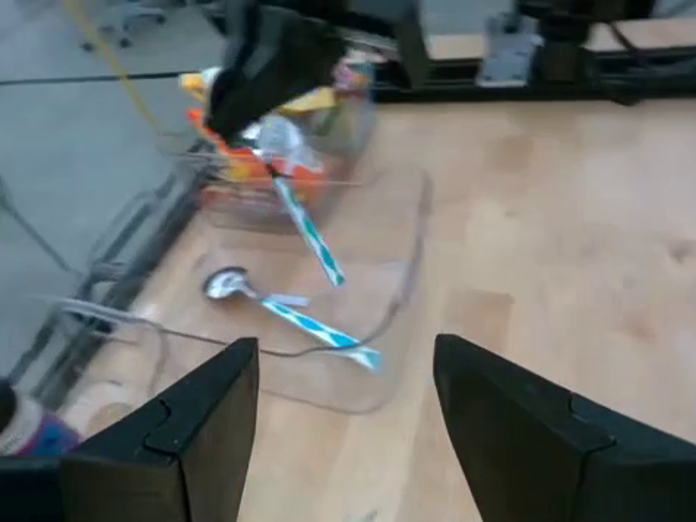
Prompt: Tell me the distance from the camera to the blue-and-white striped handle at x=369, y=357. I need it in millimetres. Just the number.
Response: 374

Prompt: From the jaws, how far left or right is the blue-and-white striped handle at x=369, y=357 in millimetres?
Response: 44 right

